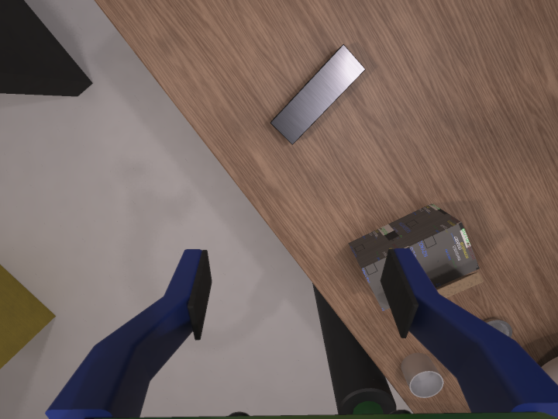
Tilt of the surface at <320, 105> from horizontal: 0 degrees
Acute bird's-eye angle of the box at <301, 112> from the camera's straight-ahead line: 45 degrees
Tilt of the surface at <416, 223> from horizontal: 90 degrees
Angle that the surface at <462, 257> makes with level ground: 0 degrees
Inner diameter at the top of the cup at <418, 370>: 4.5 cm
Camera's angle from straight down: 18 degrees
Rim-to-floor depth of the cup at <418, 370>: 2.8 cm
